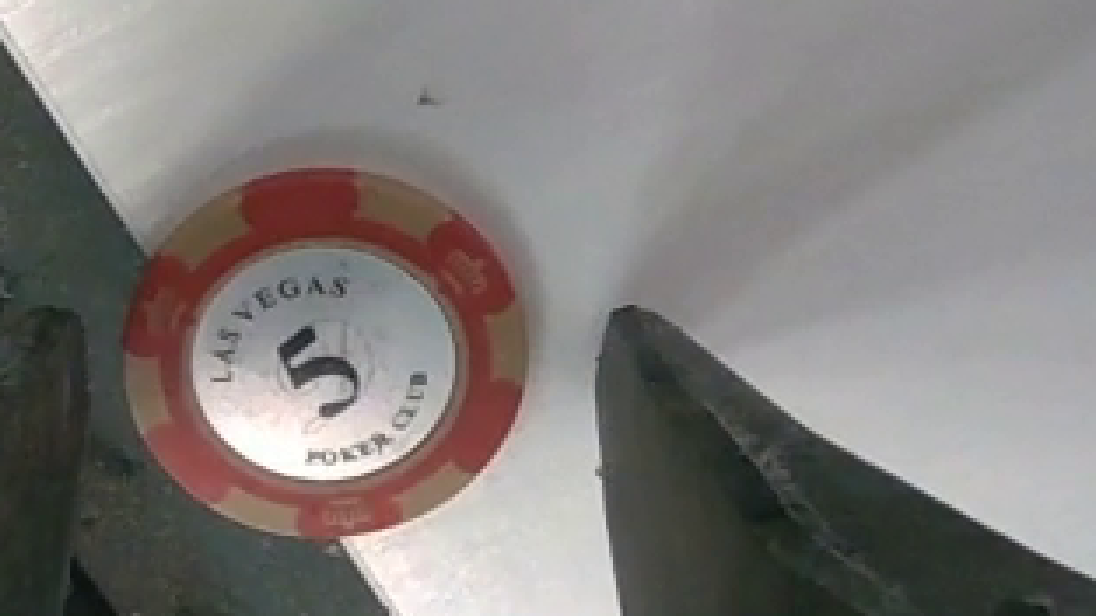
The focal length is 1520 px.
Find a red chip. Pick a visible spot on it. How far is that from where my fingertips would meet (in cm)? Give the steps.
Where the fingertips would meet: at (343, 336), depth ≈ 14.9 cm
Red chip: at (320, 337), depth ≈ 15.0 cm
Forward = object depth - fingertip depth = 15.0 - 14.9 = 0.1 cm
Right of the fingertips ≈ -0.2 cm
Down from the fingertips ≈ 0.0 cm
Distance = √(forward² + right² + down²) = √(0.1² + (-0.2)² + 0.0²) = 0.2 cm
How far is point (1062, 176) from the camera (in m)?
0.146
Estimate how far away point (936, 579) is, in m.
0.082
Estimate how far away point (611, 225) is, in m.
0.147
